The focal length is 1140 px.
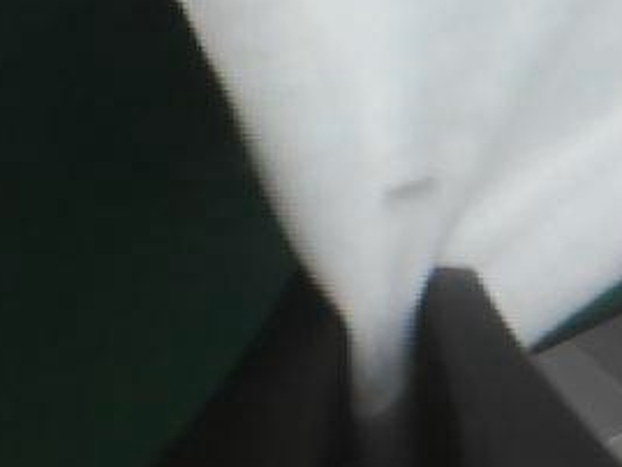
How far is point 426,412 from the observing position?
108 millimetres

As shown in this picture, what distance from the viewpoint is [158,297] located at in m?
0.190

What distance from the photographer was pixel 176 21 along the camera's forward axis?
17.2 centimetres

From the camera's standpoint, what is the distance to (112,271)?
186mm

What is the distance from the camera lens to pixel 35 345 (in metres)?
0.188

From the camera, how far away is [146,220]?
0.604 ft

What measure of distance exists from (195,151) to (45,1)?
0.033 metres

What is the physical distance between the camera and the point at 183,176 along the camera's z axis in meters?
0.183

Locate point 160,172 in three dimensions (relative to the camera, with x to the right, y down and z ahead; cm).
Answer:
(-2.3, -1.0, 18.1)

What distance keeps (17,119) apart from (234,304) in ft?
0.156

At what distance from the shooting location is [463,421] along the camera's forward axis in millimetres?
89

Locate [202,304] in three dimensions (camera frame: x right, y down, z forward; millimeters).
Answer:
(-18, 11, 193)

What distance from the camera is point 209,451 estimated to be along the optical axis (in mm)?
86

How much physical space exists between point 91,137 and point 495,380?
99 mm

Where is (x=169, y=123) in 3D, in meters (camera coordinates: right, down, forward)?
(-0.022, -0.017, 0.179)
